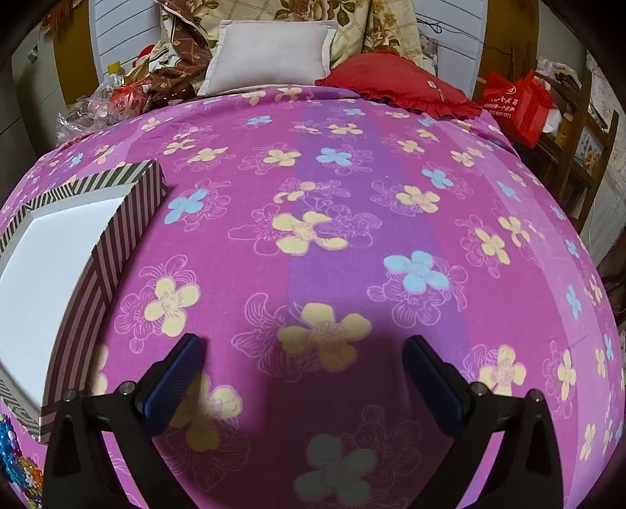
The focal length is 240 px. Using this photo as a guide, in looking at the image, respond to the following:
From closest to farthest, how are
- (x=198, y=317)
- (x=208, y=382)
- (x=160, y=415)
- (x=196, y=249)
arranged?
(x=160, y=415) < (x=208, y=382) < (x=198, y=317) < (x=196, y=249)

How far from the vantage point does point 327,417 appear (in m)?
0.093

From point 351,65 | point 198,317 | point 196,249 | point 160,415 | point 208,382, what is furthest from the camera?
point 351,65

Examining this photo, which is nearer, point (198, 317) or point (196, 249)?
point (198, 317)

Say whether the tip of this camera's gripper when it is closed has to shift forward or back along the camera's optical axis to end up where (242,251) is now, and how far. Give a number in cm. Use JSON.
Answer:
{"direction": "forward", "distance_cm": 2.0}

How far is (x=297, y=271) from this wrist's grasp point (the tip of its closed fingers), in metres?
0.036

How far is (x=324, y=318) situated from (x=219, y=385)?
6.3 centimetres

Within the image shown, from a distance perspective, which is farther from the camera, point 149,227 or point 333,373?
point 149,227

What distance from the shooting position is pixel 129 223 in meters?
0.141

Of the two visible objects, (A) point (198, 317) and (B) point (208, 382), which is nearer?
(B) point (208, 382)

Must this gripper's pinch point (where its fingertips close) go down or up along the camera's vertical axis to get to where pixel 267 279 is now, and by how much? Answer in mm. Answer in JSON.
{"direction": "up", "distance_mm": 30}

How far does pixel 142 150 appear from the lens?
25.6 centimetres

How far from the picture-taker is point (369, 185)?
0.193 metres

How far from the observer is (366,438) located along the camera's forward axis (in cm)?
8.6

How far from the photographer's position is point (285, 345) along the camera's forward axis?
11.4 centimetres

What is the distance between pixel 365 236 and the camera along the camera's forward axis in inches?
6.19

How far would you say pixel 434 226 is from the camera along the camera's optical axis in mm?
165

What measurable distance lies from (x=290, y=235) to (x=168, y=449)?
14.7 cm

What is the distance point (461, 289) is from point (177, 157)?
309mm

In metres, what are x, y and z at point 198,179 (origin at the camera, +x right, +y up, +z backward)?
(-0.098, 0.085, -0.203)

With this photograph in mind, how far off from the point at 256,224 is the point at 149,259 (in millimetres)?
82

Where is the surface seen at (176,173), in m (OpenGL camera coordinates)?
(-0.132, 0.100, -0.213)

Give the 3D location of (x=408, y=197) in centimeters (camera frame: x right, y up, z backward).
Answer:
(9.1, 6.0, -18.5)

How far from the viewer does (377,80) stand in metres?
0.389

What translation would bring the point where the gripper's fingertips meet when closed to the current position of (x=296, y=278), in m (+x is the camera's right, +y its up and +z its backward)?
(-0.004, 0.031, -0.008)

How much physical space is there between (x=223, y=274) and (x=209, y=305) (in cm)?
2.2

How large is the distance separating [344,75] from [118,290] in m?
0.622
